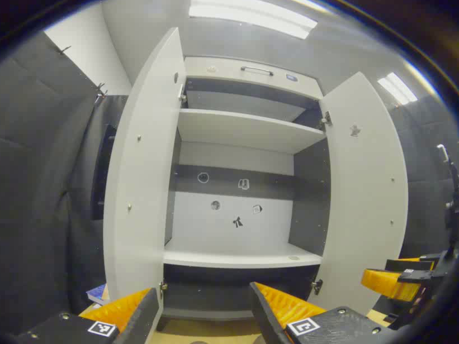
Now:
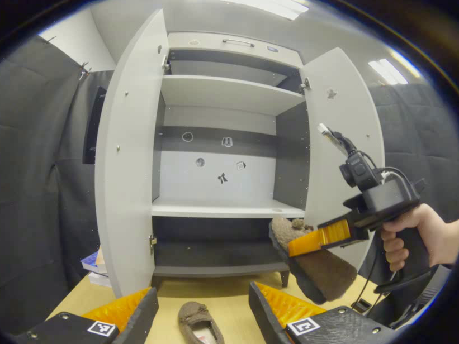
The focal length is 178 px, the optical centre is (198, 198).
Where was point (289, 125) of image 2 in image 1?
[308, 165]
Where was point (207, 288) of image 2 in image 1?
[216, 331]
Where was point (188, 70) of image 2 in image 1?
[205, 103]
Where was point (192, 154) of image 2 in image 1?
[207, 196]
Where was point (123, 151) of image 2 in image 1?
[134, 207]
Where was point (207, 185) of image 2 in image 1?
[221, 230]
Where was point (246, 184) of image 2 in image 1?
[262, 228]
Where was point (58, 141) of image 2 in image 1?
[71, 167]
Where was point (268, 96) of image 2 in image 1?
[286, 133]
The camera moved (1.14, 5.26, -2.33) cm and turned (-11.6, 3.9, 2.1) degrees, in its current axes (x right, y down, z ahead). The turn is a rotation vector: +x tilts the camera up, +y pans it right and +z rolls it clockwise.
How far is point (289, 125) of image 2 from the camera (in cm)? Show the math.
Same point in image 1: (308, 165)
Lens distortion: too large to triangulate
Depth by eye ≈ 59.4 cm
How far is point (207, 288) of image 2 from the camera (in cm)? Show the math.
Same point in image 1: (216, 331)
Lens distortion: too large to triangulate
Depth by eye ≈ 54.2 cm
